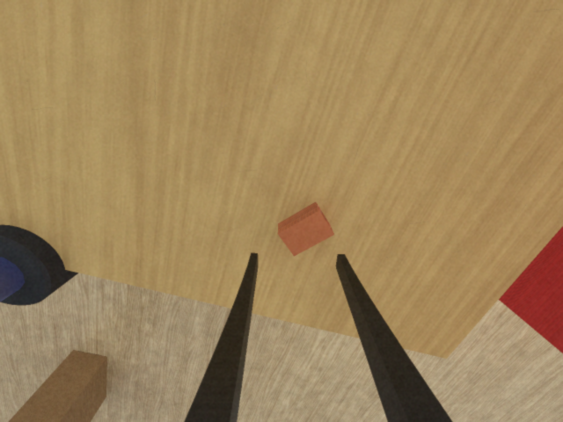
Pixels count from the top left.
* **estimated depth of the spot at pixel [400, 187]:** 21.2 cm
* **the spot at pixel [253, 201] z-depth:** 21.8 cm
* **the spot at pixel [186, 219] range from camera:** 22.6 cm
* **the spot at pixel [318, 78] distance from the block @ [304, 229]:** 12.4 cm
